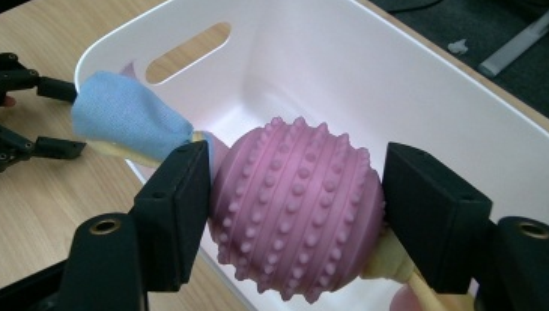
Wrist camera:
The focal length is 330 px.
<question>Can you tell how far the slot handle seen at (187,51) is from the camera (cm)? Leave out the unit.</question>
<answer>39</answer>
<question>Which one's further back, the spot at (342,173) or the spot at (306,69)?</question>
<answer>spot at (306,69)</answer>
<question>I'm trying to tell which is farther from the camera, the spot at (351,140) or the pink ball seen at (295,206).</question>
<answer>spot at (351,140)</answer>
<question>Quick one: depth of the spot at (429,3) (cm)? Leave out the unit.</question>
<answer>143</answer>
